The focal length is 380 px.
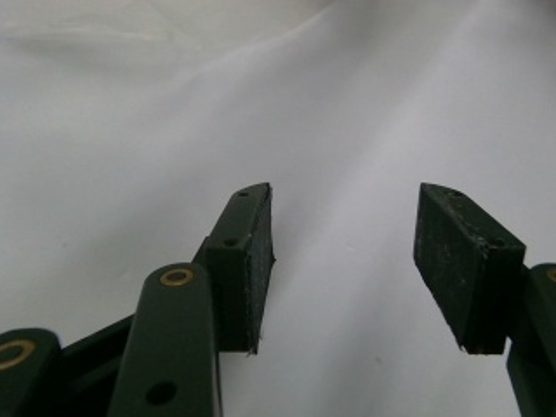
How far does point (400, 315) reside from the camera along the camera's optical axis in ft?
0.493

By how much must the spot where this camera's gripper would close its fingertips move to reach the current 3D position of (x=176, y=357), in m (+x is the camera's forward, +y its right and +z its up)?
(-0.055, -0.033, -0.019)

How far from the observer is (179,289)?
69 mm

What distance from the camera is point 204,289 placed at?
69 mm

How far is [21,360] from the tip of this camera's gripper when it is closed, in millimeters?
80

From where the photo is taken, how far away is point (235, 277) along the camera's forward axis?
7.4 cm

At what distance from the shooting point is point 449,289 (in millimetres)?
82

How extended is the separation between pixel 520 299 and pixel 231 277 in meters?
0.057

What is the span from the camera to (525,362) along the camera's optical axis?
0.067 metres

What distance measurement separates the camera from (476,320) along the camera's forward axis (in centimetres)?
7.4

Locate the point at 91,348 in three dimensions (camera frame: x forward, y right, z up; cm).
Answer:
(6.5, -3.1, -2.3)

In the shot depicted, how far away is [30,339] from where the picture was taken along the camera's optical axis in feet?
0.193

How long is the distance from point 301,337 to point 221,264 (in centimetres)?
7.7

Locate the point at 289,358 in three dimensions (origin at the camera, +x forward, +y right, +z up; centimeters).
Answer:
(13.4, 0.4, -5.4)

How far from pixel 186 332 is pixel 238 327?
0.016m

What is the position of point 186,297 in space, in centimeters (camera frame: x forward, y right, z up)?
(6.7, -1.6, -1.6)

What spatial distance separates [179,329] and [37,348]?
0.065 ft

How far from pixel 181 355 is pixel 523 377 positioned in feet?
0.198

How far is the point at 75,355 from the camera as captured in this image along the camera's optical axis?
0.064 metres
